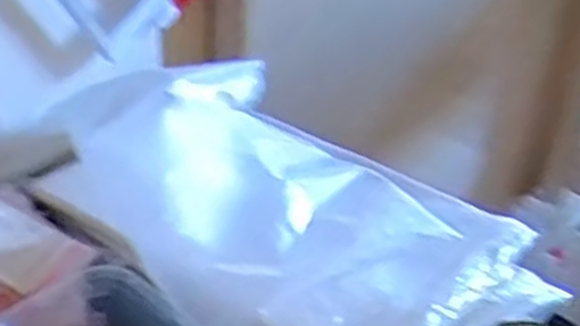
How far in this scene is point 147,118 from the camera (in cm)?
66.1

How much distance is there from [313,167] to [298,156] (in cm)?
2.5

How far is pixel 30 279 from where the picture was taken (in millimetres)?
586

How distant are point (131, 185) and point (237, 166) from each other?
0.083 m

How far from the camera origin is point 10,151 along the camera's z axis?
678 millimetres

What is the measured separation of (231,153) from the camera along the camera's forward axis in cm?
64.6

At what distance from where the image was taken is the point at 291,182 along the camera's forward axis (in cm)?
62.8

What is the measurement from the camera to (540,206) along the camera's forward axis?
131.2cm

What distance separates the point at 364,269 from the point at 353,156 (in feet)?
0.581

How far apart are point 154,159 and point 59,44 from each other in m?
0.162

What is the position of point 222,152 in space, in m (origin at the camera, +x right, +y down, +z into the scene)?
(-0.053, -0.008, 0.645)

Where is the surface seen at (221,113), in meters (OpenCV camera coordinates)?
(-0.057, -0.041, 0.684)

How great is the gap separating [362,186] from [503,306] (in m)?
0.139

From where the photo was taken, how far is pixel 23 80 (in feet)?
2.322

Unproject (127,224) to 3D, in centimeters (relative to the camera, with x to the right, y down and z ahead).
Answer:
(-12.5, 4.7, 63.0)

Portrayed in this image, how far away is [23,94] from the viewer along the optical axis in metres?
0.712

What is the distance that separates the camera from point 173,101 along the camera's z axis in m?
0.670
